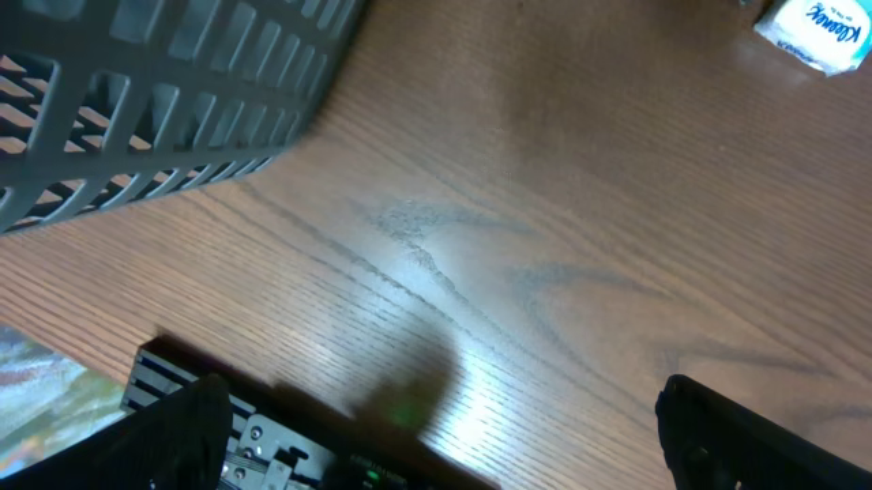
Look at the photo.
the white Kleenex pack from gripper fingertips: 11 in
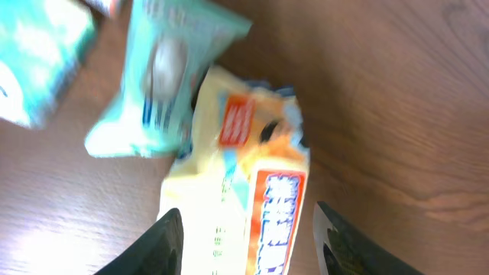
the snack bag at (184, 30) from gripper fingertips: 5 in
